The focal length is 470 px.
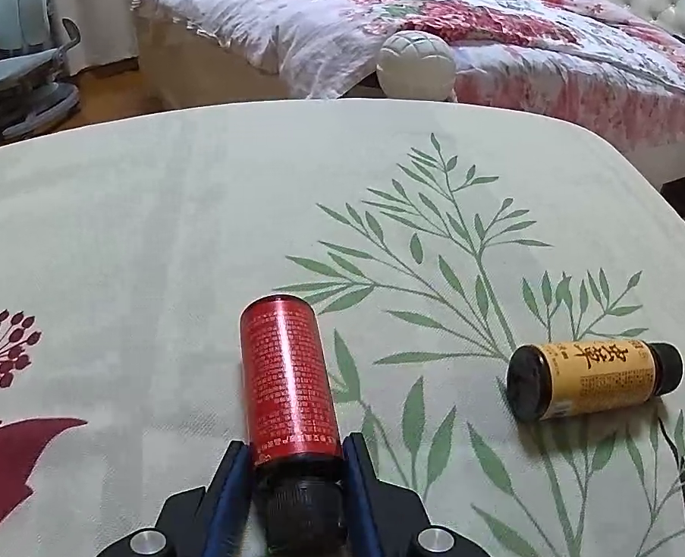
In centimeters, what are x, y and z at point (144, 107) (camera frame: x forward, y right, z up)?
(193.1, -88.9, 82.4)

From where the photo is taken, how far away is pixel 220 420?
5.13 inches

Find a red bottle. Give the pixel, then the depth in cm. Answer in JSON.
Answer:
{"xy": [287, 388], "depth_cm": 11.5}

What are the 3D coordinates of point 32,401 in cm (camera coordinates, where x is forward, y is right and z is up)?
(12.7, -10.3, -3.9)

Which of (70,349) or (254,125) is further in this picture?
(254,125)

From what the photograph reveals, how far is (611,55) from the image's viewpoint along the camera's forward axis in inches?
32.01

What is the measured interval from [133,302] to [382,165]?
150 mm

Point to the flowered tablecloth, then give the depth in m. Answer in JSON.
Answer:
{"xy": [137, 225], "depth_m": 0.201}

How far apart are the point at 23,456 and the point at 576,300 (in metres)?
0.219

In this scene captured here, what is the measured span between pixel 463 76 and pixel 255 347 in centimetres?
57.0

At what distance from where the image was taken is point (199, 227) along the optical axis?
7.87 inches

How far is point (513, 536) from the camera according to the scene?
109 millimetres

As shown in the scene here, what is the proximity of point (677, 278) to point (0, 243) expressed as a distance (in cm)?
36.0

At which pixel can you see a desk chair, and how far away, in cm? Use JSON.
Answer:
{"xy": [23, 50], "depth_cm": 171.4}

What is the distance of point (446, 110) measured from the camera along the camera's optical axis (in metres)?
0.324

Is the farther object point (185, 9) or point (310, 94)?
point (185, 9)

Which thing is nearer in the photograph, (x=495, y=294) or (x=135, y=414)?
(x=135, y=414)

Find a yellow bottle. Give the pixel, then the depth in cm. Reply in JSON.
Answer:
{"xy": [592, 380], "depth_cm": 12.6}

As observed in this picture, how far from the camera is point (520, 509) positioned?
0.116 metres

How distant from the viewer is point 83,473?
0.111 m

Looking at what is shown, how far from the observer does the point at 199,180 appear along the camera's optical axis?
23.0 centimetres
